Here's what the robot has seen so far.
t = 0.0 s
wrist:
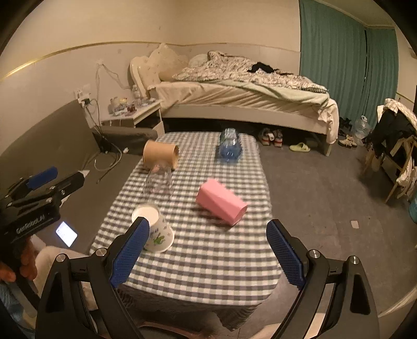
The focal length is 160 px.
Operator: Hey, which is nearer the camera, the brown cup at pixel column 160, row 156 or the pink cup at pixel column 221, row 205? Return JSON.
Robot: {"estimate": "pink cup"}
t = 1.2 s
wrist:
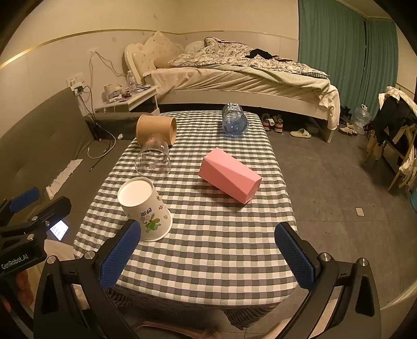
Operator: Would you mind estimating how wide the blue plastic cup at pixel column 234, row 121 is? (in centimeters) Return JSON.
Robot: {"estimate_cm": 6.8}
